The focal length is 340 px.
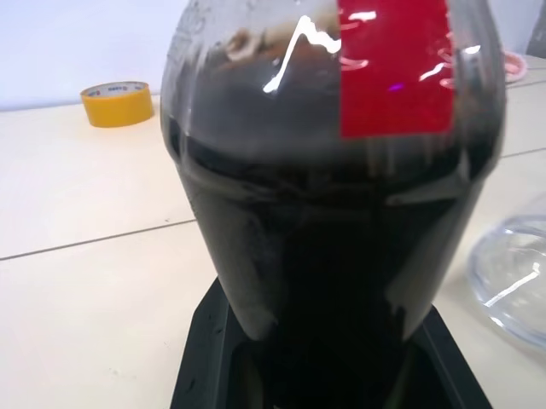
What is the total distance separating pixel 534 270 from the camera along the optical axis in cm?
19.8

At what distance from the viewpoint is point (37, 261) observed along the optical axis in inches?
8.61

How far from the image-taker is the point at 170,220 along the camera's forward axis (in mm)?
250

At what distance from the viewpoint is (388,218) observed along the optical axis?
0.056 meters

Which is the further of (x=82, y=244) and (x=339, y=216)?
(x=82, y=244)

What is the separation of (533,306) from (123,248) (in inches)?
9.65

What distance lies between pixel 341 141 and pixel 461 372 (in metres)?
0.045

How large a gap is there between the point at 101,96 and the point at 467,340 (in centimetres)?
44.3

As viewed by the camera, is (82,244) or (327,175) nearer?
(327,175)

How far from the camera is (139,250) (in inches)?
8.80

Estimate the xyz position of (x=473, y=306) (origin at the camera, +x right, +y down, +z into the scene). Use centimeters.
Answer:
(10.7, 5.3, 17.8)

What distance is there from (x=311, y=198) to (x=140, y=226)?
0.218 meters

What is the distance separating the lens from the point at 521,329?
16.5 cm

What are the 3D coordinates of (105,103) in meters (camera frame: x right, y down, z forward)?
(-0.204, -0.128, 0.409)

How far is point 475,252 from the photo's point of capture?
0.211 m

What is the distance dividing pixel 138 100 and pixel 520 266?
42.5 centimetres

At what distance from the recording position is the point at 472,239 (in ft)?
0.724

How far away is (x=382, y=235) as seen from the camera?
5.6 cm

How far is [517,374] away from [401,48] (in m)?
0.159

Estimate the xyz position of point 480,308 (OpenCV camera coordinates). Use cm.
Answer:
(11.0, 5.3, 17.6)
